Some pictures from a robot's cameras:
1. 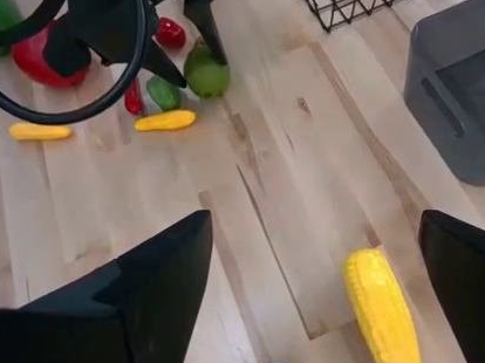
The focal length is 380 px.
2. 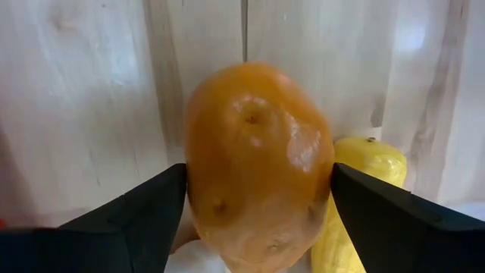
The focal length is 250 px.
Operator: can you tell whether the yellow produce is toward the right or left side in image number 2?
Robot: right
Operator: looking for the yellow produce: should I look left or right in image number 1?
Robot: right
